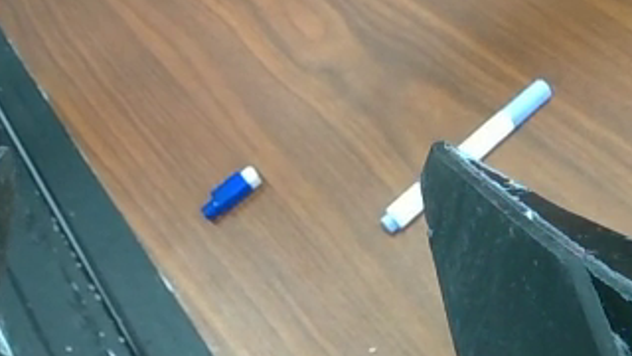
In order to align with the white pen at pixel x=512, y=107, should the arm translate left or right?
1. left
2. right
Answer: 2
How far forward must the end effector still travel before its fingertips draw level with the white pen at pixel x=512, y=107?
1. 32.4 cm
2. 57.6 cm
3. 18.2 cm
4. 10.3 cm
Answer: 3
